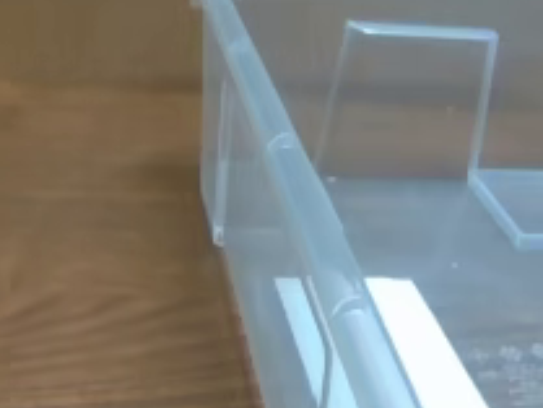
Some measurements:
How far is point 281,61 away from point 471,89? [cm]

11.6

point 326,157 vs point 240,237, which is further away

point 326,157

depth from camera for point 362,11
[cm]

46.6

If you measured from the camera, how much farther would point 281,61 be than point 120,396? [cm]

13.1

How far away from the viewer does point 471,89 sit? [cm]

50.5

